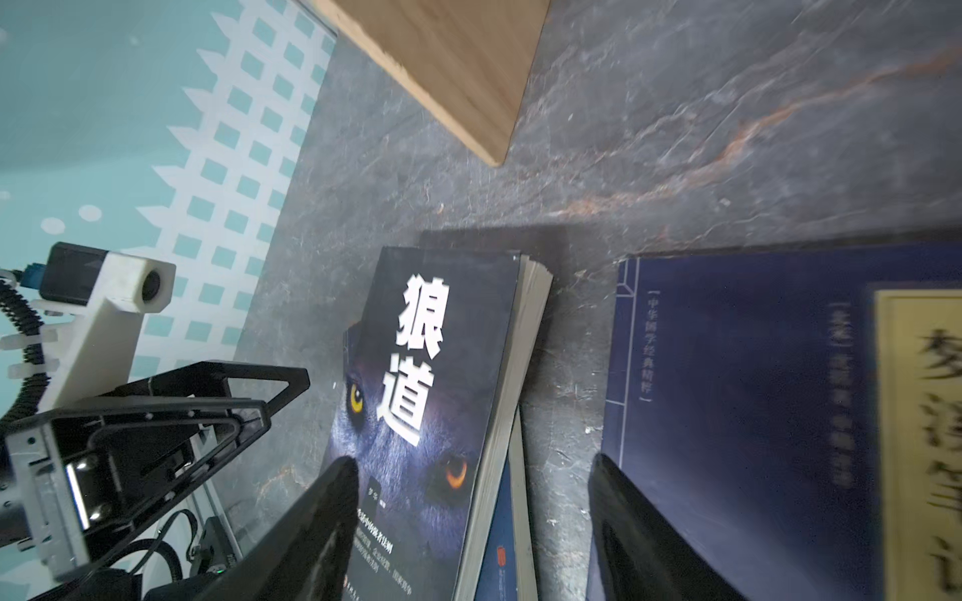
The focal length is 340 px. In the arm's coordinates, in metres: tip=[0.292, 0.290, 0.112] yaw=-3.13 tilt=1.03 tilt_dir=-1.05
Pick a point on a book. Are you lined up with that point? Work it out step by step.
Book: pixel (783, 409)
Going straight down, the gripper lands at: (596, 457)
Error right in the picture ≈ 0.074 m
Error up in the picture ≈ 0.018 m
Picture right, in the arm's axes = (cos(yaw), sin(yaw)) = (cos(-3.13), sin(-3.13)) = (-1.000, -0.012)
Picture up, in the arm's axes = (-sin(yaw), cos(yaw)) = (0.012, -1.000)
Move = error right * picture right + error up * picture up = 0.074 * (-1.000, -0.012) + 0.018 * (0.012, -1.000) = (-0.074, -0.019) m
Goal = tip + move = (0.292, 0.290) + (-0.074, -0.019) = (0.218, 0.271) m
Distance to move = sqrt((-0.074)^2 + (-0.019)^2) = 0.076 m
Lined up (within 0.02 m)? 0.076 >= 0.02, so no
